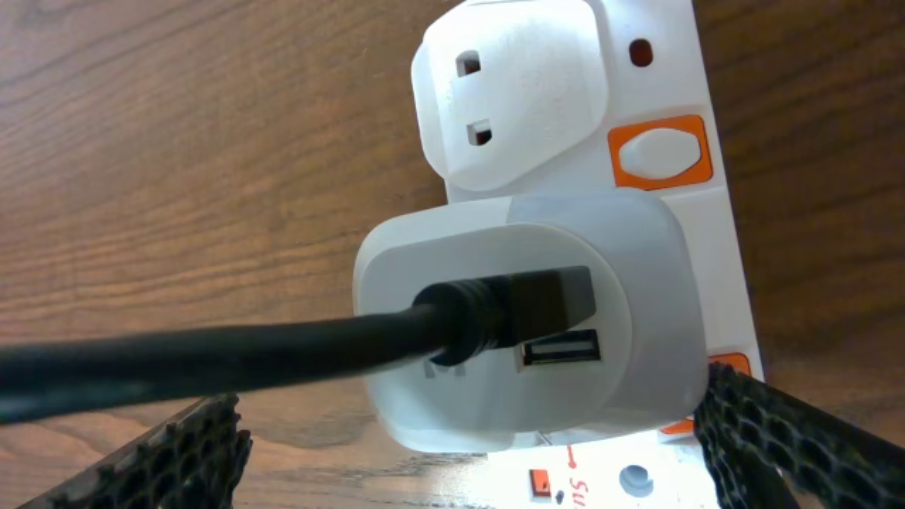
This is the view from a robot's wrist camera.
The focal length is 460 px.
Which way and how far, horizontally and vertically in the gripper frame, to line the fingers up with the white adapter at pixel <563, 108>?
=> Go 2.7 centimeters right and 5.7 centimeters up.
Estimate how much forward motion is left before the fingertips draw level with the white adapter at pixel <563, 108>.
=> 3.9 centimeters from the fingertips.
